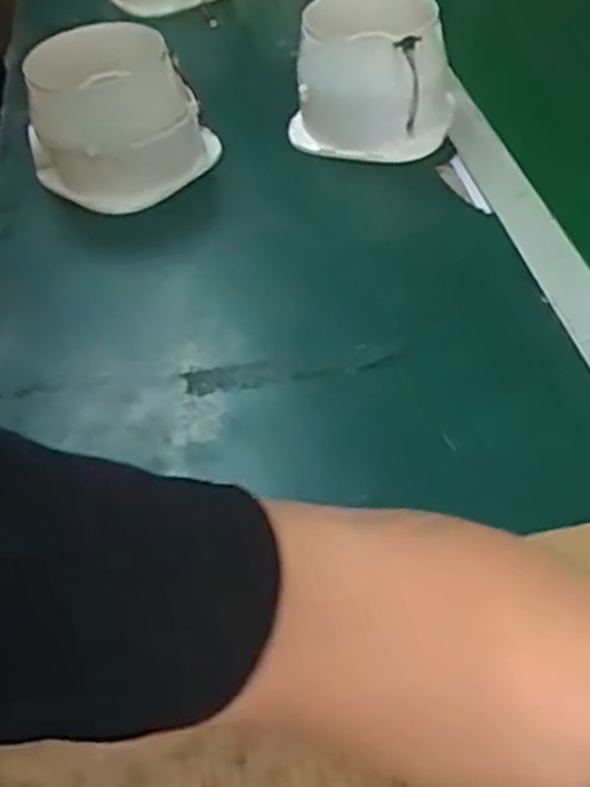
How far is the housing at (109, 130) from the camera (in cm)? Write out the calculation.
Edges: (29, 138), (219, 139)
Real size ≈ 17.1 cm
Apparent size = √((219 - 29)² + (139 - 138)²) = 190 px
Focal length ≈ 860 px
Distance = focal length · real size / apparent size = 860 · 17.1 / 190 = 77.4 cm
